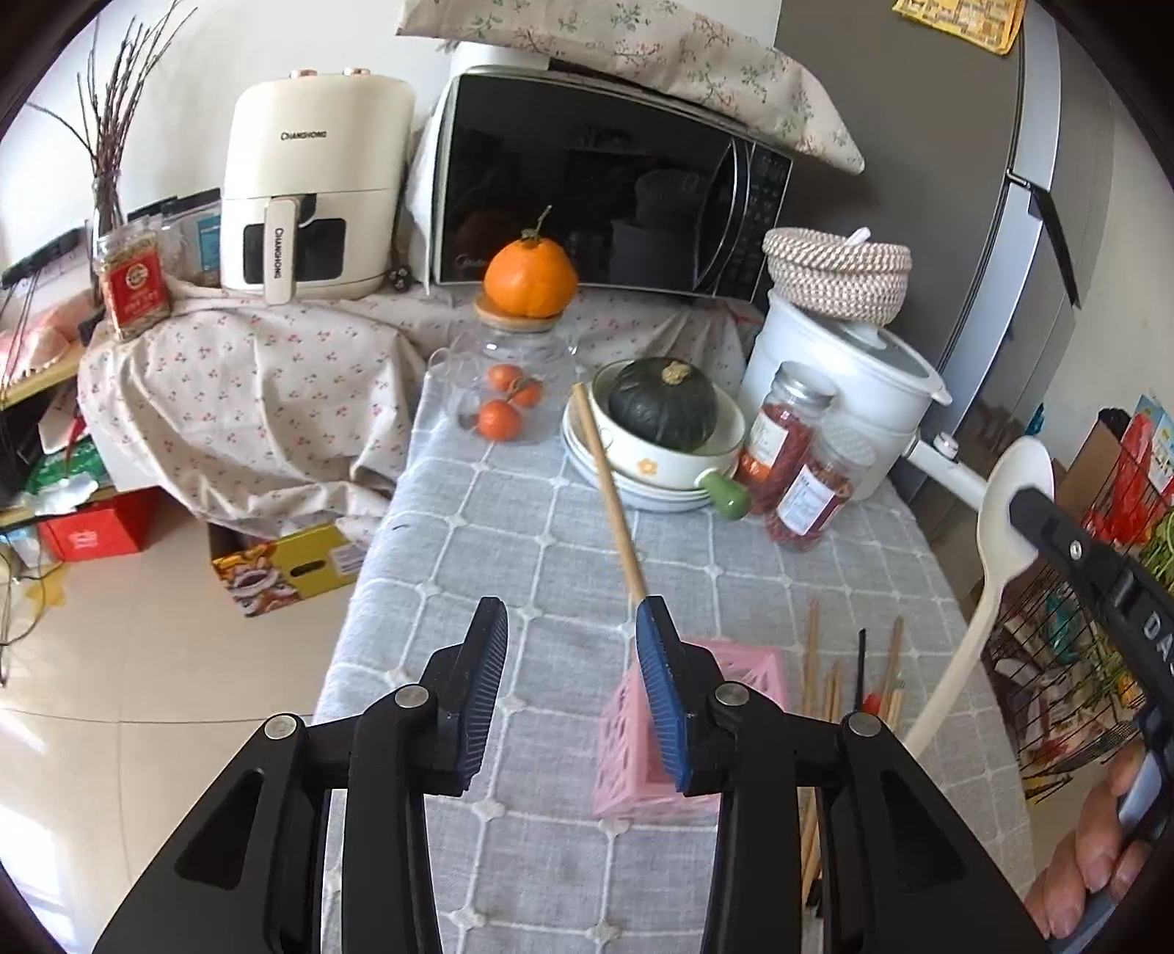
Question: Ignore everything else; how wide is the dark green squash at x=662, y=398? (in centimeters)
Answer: 9.8 centimeters

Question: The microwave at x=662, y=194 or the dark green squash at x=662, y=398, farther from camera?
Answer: the microwave

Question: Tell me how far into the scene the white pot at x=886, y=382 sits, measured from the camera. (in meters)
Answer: 0.348 meters

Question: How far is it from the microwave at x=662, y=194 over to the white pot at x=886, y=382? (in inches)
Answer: 13.4 inches

